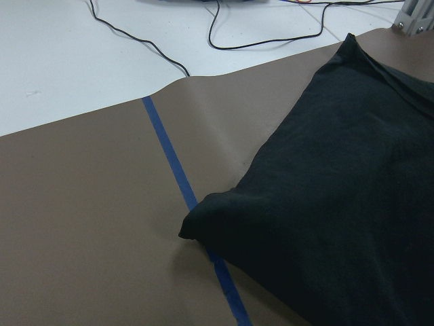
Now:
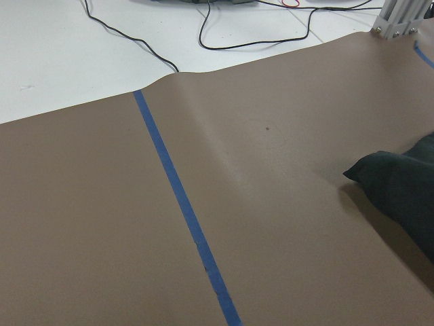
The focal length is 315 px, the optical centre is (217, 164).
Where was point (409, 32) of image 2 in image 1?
[433, 27]
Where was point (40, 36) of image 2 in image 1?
[46, 40]
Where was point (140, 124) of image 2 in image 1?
[150, 133]
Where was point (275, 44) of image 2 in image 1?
[288, 42]
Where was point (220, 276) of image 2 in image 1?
[239, 300]
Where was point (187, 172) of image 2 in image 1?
[201, 184]
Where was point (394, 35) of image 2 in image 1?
[417, 31]
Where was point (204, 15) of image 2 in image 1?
[213, 14]
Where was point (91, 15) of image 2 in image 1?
[97, 16]
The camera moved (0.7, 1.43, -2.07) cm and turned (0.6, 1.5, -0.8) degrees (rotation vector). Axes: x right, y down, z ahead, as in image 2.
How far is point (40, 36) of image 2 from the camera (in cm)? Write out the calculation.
Match in image 1: (46, 40)
Lens distortion: small
With the camera's turn undone = (46, 40) rotated by (-0.6, -1.5, 0.8) degrees = (38, 40)
Disparity in y = 40 - 36 = 4 px, too small to triangulate
Depth ≈ 62.4 cm
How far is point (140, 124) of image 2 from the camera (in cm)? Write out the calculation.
Match in image 1: (150, 133)
Lens distortion: small
With the camera's turn undone = (150, 133) rotated by (-0.6, -1.5, 0.8) degrees = (142, 135)
Disparity in y = 135 - 124 = 11 px
Pixels from centre = 135 - 164 = -29 px
Depth = (focal length × move down - pixels from centre × move ahead) / disparity = (315 × 1.43 - (-29) × (-2.07)) / 11 = (450.45 - 60.03) / 11 = 390.42 / 11 = 35.5 cm
